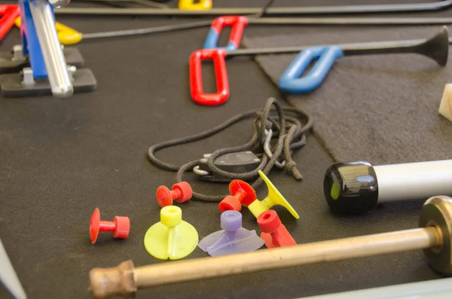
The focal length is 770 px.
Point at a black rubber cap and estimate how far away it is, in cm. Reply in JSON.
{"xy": [351, 187], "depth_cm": 48.3}
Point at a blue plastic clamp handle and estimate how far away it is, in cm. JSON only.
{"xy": [314, 74], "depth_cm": 65.4}
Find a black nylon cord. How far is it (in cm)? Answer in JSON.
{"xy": [255, 144], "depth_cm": 55.8}
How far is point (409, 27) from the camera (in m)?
0.802
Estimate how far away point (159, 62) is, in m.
0.713
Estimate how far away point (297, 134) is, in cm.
57.1
